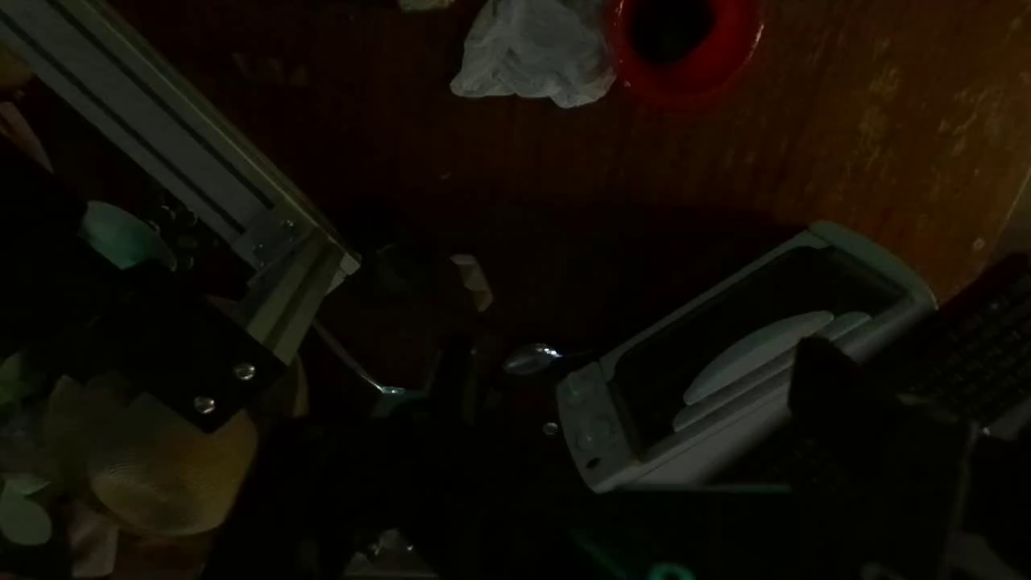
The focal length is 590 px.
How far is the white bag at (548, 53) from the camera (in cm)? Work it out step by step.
True span: about 13.9 cm
Endpoints: (465, 53), (607, 53)
Span in the image = 607 - 465 = 142 px
Depth = focal length * true span / span in the image = 590 * 13.9 / 142 = 57.8 cm
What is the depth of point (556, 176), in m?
0.64
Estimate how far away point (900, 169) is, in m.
0.67
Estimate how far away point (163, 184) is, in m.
0.56
